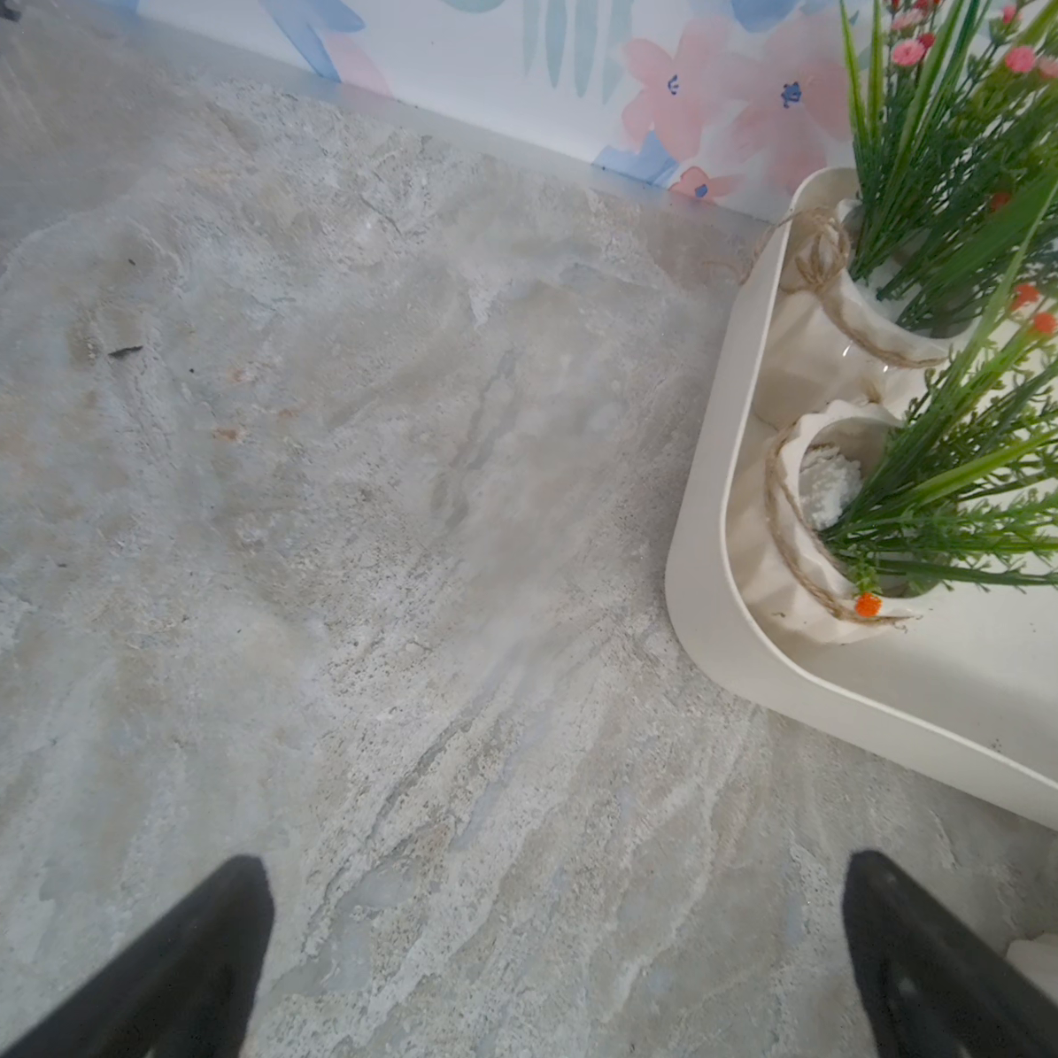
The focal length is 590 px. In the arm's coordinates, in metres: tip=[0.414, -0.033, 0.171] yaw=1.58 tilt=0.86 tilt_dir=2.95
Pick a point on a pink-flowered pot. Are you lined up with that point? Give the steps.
Pink-flowered pot: pixel (868, 314)
Going straight down, the gripper lands at: (468, 821)
Offset right in the image ≈ 0.155 m
Offset up in the image ≈ 0.192 m
Image right, in the arm's axes = (cos(yaw), sin(yaw)) = (cos(1.58), sin(1.58)) = (-0.009, 1.000)
Image up, in the arm's axes = (-sin(yaw), cos(yaw)) = (-1.000, -0.009)
Move = offset right × image right + offset up × image up = 0.155 × (-0.009, 1.000) + 0.192 × (-1.000, -0.009) = (-0.193, 0.153) m
New position = tip + move = (0.414, -0.033) + (-0.193, 0.153) = (0.221, 0.120) m
Distance to move = √((-0.193)² + 0.153²) = 0.246 m
Lined up (within 0.02 m)? 0.246 ≥ 0.02, so no
